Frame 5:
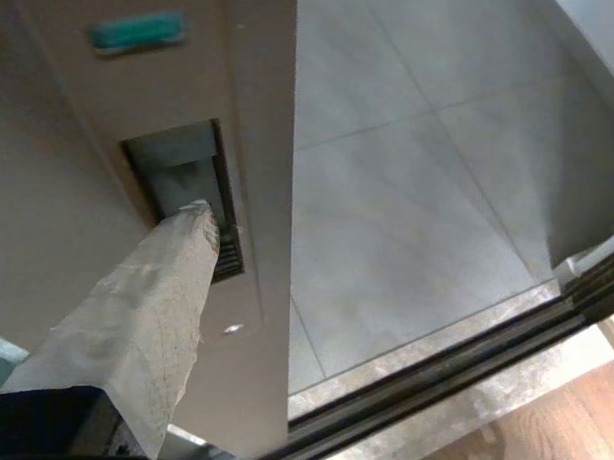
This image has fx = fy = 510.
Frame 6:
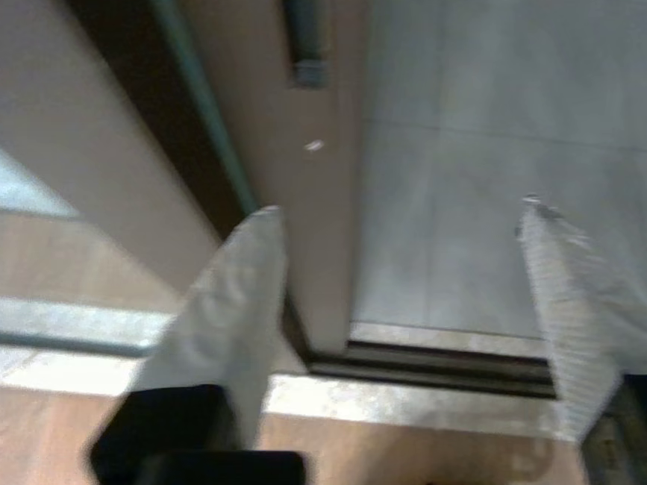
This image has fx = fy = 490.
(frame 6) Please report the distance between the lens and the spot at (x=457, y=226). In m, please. 1.30 metres
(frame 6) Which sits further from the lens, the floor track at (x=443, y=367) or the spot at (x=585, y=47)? the spot at (x=585, y=47)
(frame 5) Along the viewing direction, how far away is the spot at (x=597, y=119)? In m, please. 1.49 metres
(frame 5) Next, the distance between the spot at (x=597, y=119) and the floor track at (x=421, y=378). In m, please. 1.01 metres
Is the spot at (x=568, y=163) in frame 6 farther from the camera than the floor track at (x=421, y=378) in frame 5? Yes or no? yes
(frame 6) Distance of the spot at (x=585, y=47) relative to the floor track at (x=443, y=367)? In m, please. 1.11 metres
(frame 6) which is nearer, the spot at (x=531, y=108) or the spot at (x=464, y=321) the spot at (x=464, y=321)
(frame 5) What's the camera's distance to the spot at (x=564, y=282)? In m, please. 1.19 metres
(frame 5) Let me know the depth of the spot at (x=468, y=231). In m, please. 1.31 metres
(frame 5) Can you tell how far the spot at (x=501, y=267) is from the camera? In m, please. 1.27 metres
